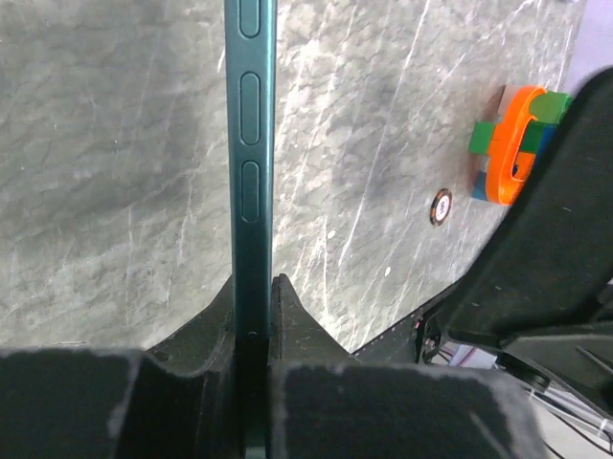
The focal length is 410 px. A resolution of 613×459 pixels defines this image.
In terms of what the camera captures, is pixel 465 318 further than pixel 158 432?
Yes

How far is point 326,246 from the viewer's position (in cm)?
31.2

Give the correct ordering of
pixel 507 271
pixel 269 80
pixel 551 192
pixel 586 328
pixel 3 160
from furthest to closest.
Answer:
pixel 586 328 > pixel 507 271 > pixel 551 192 > pixel 3 160 > pixel 269 80

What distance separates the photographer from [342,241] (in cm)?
32.7

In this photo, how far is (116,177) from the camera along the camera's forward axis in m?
0.181

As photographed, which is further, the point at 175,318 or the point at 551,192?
the point at 175,318

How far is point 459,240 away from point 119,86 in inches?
16.92

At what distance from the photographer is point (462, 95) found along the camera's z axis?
0.400 m

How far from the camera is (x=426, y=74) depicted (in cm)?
34.4

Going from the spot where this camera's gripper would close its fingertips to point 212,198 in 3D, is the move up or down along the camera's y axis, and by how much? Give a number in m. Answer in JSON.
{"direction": "up", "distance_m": 0.035}

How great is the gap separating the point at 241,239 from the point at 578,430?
89.9cm

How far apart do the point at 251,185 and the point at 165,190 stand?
13.5 centimetres

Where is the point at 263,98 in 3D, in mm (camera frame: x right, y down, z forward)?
(-8, -24, 75)

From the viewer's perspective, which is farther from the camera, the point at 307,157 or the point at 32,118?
the point at 307,157

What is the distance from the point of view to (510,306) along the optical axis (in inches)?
8.61

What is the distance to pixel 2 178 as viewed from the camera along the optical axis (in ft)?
0.489

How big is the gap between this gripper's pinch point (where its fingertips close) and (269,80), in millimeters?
88

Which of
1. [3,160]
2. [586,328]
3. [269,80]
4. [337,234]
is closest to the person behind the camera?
[269,80]

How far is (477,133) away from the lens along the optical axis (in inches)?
17.32

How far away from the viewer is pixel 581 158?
6.64 inches

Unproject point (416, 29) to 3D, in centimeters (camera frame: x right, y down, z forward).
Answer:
(8.2, -15.0, 31.4)

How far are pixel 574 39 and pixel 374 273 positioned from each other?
490 millimetres

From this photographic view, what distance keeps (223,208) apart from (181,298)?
2.20 inches

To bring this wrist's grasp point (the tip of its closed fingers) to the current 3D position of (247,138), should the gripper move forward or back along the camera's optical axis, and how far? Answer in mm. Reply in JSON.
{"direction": "back", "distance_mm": 72}

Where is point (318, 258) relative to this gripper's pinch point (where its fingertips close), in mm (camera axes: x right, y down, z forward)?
(24, 3, 161)

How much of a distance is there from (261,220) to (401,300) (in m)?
0.377

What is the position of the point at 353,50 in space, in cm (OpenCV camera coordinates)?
(3.1, -11.7, 27.2)
